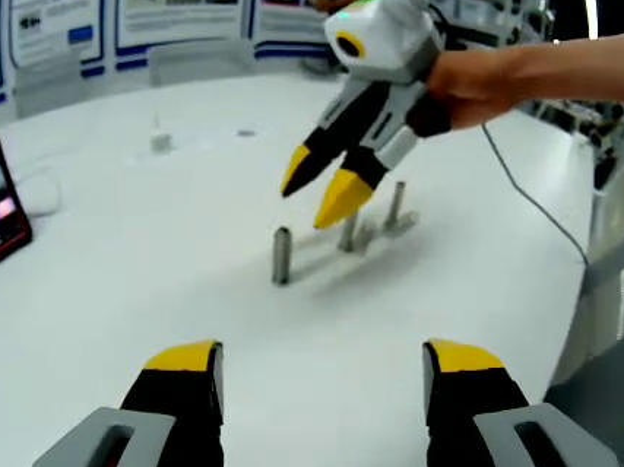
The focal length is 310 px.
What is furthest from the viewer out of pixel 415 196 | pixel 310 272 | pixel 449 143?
pixel 449 143

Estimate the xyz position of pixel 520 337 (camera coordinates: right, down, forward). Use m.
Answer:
(0.196, 0.105, 0.235)

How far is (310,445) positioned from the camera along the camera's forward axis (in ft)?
0.540

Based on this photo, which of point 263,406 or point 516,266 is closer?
point 263,406

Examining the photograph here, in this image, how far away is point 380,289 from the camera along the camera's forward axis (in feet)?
0.920

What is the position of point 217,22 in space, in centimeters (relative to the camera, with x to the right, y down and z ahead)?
(-68.7, -146.4, 173.9)

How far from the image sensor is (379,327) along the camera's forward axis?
9.69 inches

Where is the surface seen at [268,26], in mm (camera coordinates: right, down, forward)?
(-350, -1580, 1989)

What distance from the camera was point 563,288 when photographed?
0.939 feet

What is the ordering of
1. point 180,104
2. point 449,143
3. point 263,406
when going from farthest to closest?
1. point 180,104
2. point 449,143
3. point 263,406

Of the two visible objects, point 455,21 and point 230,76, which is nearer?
point 230,76

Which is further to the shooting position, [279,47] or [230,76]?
[279,47]

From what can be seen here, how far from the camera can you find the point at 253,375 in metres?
0.202

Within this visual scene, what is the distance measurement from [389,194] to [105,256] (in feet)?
1.195

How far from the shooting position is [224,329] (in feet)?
0.755

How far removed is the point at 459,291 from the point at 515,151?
0.641 metres

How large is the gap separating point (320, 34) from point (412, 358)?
276.3 cm

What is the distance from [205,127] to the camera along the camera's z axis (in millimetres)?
571

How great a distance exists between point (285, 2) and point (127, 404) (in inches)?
103.24

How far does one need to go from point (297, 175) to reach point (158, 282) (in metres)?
0.159

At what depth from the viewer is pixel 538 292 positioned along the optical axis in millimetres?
282

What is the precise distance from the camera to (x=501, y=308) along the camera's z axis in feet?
0.868

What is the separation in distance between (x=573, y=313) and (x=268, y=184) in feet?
1.393
